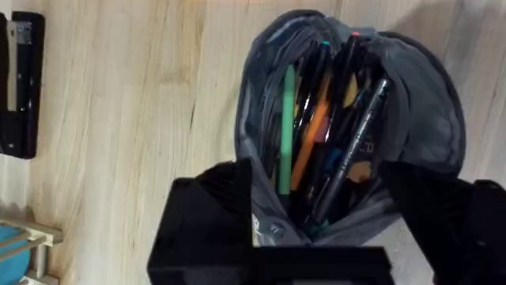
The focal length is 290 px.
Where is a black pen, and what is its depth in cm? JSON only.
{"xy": [350, 152], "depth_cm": 24.7}
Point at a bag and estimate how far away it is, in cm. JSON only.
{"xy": [428, 111], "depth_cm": 19.7}
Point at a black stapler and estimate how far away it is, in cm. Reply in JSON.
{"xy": [19, 83], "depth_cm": 36.1}
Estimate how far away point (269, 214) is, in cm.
21.5
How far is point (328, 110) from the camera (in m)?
0.241
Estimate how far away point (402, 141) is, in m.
0.221
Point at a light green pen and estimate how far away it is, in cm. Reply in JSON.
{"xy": [286, 119], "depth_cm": 25.0}
